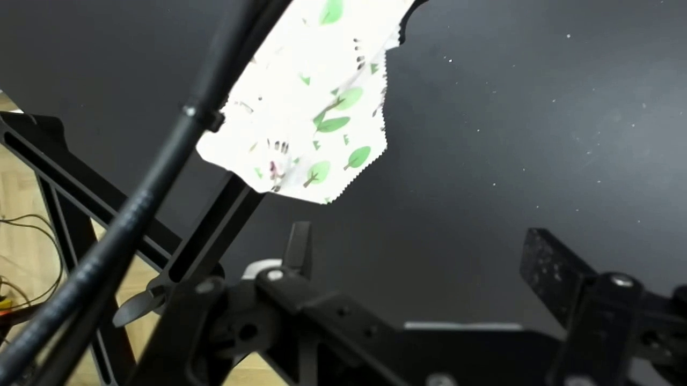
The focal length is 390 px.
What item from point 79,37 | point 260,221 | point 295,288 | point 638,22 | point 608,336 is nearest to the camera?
point 608,336

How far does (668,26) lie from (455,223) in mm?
257

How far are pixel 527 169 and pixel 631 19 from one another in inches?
6.27

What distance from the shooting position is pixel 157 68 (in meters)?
0.508

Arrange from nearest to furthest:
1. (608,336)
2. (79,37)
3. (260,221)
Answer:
(608,336)
(260,221)
(79,37)

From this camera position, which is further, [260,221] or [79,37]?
[79,37]

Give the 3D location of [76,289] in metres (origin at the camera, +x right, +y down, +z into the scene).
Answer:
(-0.070, 0.025, 0.103)

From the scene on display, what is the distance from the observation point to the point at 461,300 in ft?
1.391

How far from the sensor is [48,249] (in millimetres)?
1634

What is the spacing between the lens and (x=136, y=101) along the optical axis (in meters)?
0.523

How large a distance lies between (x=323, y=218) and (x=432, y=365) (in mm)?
390

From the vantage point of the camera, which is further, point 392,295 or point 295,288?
point 392,295

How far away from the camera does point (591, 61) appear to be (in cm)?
36.9

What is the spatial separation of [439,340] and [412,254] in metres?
0.350

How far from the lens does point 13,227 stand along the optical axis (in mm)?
1677

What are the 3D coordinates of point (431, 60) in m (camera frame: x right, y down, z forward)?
(0.090, -0.140, 0.410)

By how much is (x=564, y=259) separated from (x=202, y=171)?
45.3 cm

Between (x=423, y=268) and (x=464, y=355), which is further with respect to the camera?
(x=423, y=268)

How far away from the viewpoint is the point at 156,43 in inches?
19.88

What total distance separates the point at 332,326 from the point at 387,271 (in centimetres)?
36.6

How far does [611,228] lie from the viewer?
377 millimetres

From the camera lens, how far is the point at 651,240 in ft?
1.206

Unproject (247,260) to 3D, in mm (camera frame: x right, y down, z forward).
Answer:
(-124, 83, 497)
